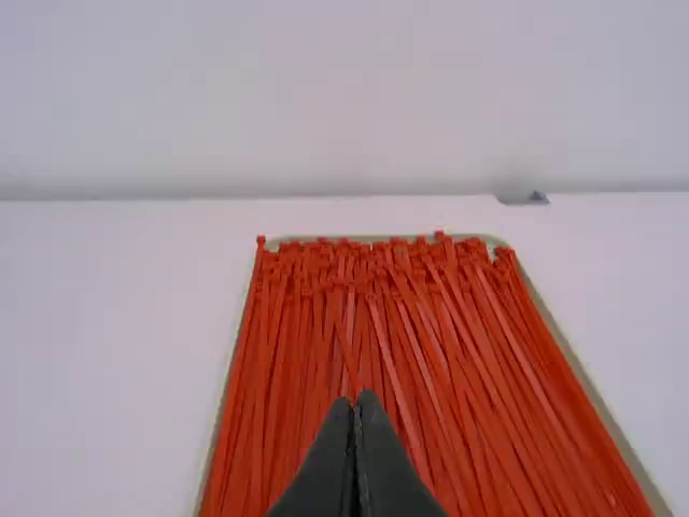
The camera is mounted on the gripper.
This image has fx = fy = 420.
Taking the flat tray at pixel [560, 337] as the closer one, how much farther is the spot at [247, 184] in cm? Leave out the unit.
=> 21.5
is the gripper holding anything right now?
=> No, nothing visible in its jaws
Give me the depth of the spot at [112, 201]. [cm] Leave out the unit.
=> 53.0
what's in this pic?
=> A dark gripper points toward a shallow tray full of long red cable ties on a white surface, with a plain pale wall behind.
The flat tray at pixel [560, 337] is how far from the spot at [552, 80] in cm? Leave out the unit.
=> 33.4
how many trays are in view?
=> There is one tray.
